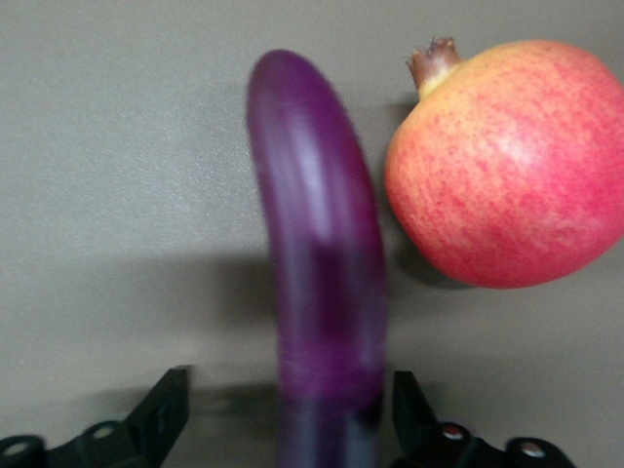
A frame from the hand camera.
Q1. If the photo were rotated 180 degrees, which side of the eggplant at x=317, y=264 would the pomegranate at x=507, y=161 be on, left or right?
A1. left

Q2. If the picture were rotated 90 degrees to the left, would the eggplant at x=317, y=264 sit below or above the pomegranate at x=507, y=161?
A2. below

